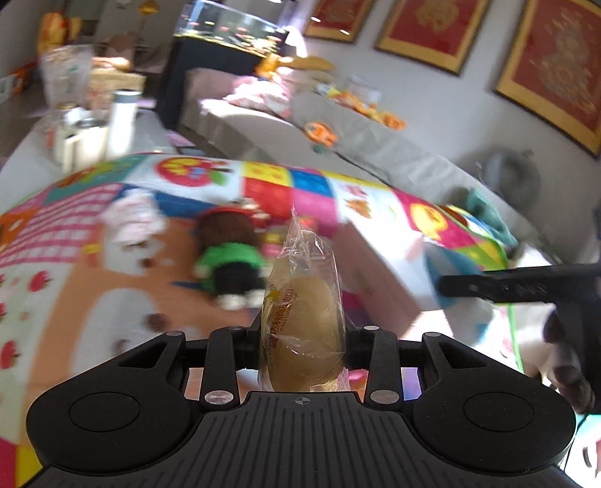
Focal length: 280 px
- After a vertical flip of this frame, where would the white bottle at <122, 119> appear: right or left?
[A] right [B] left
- B
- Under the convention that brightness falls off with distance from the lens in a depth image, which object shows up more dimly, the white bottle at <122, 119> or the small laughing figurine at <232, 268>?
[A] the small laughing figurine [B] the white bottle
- B
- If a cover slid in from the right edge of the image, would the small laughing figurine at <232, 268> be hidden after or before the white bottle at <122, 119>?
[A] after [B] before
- B
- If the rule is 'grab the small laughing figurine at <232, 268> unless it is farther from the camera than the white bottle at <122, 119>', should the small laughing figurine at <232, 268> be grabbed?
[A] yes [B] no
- A
